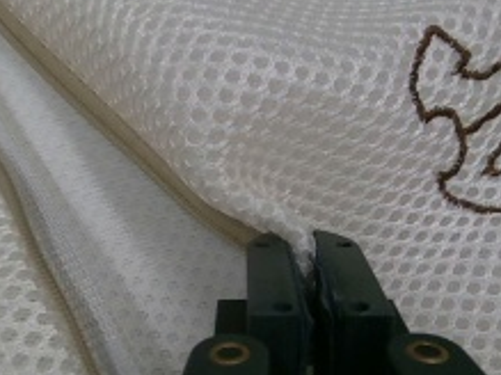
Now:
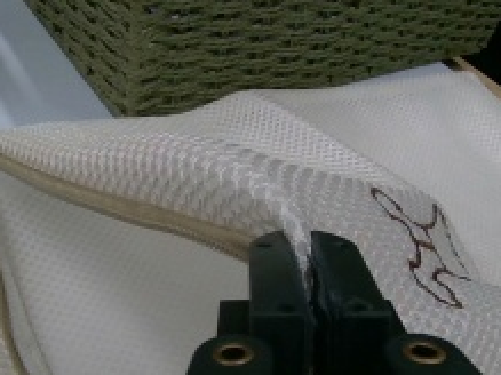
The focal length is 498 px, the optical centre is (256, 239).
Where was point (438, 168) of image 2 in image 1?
out of view
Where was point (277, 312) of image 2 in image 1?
on the gripper
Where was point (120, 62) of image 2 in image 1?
out of view
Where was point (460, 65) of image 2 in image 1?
out of view
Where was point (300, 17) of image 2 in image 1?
out of view
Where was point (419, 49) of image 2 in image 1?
out of view
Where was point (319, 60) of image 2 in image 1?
out of view
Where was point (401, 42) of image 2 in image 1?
out of view
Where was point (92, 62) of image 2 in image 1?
out of view
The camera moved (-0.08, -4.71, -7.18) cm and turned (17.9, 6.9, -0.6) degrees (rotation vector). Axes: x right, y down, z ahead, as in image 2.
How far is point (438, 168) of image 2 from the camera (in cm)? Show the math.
Same point in image 1: out of view, so can't triangulate
Depth ≈ 33.4 cm
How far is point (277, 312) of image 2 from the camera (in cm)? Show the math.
Same point in image 1: it moves with the camera, so can't triangulate
Depth ≈ 8.0 cm
